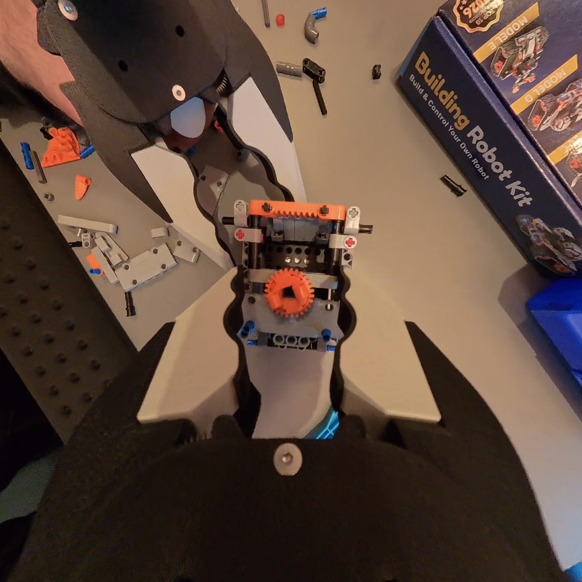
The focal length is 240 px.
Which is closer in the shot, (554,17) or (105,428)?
(105,428)

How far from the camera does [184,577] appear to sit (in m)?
0.037

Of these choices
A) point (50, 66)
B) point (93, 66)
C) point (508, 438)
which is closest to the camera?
point (508, 438)

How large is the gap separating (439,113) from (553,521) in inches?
15.41

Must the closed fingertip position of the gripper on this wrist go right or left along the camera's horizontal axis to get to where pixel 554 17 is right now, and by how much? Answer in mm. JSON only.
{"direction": "right", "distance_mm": 172}

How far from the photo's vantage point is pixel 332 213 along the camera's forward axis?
5.40 inches

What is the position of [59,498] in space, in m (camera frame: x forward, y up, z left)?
(0.047, -0.040, 0.044)

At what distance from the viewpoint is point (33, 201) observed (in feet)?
0.764

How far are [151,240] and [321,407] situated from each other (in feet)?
0.761

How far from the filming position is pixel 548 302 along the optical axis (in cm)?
20.5

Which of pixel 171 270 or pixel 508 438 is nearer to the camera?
pixel 508 438

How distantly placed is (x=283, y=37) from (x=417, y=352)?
297 mm

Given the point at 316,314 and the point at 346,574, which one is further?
the point at 316,314

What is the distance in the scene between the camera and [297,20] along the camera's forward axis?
22.4 cm

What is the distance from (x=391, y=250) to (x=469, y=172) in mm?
93

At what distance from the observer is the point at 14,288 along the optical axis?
0.223 meters

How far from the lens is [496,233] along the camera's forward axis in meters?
0.226

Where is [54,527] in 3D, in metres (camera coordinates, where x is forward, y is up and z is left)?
(0.043, -0.042, 0.042)

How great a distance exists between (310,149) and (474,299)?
0.209 m

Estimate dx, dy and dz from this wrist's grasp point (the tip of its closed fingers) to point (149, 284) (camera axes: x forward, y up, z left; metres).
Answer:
(0.087, -0.009, 0.139)

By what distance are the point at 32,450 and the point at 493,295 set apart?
0.571 meters

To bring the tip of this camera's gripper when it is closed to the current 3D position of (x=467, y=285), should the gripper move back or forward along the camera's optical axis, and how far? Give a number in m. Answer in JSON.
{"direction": "forward", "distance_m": 0.077}

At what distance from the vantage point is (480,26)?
162 mm

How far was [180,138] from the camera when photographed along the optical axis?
170mm

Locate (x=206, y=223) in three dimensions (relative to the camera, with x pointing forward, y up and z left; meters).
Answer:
(0.163, 0.045, 0.057)

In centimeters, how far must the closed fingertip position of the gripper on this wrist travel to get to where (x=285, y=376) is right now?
13.1

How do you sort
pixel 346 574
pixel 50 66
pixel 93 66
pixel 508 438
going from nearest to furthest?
pixel 346 574 < pixel 508 438 < pixel 93 66 < pixel 50 66
